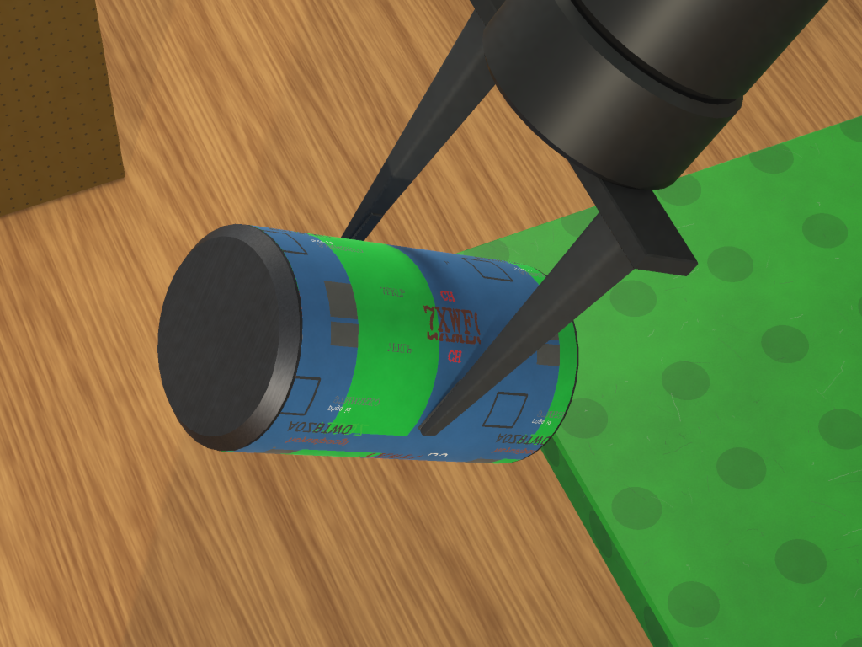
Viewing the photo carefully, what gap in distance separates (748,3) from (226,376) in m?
0.182

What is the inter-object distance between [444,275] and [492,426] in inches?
1.96

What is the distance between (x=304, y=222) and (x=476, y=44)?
1436 millimetres

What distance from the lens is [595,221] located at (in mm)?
556

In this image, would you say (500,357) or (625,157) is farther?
(500,357)

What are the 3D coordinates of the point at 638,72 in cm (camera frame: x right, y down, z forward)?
(5.4, -6.5, 53.1)

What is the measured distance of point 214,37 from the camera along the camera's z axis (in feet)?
7.160

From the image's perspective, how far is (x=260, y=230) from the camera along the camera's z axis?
585 mm

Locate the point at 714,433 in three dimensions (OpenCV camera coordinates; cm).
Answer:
(14.5, 5.6, 104.3)

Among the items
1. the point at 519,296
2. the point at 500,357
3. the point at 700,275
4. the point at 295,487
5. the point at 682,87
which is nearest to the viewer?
the point at 682,87

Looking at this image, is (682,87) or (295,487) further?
(295,487)

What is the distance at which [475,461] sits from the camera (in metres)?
0.651

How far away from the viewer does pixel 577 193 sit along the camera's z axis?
2051mm

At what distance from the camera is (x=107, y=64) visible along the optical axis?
215.7cm

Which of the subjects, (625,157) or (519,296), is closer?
(625,157)

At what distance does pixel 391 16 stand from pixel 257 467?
0.593 metres

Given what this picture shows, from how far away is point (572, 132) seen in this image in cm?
54.1

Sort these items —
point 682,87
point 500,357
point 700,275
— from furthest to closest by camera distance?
point 700,275, point 500,357, point 682,87

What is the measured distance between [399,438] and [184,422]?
6.4cm

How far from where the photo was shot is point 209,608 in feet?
5.773

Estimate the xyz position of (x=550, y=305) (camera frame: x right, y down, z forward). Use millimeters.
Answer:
(33, -5, 568)

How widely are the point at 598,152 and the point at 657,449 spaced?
510 mm

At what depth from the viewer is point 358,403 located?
58.8 centimetres
